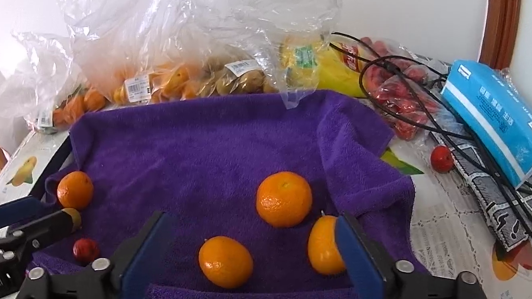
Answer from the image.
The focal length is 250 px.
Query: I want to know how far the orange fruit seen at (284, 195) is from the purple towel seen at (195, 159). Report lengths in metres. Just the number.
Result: 0.112
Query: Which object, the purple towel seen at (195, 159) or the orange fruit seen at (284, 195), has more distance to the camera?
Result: purple towel
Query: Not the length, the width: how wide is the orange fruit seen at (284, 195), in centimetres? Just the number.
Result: 3.9
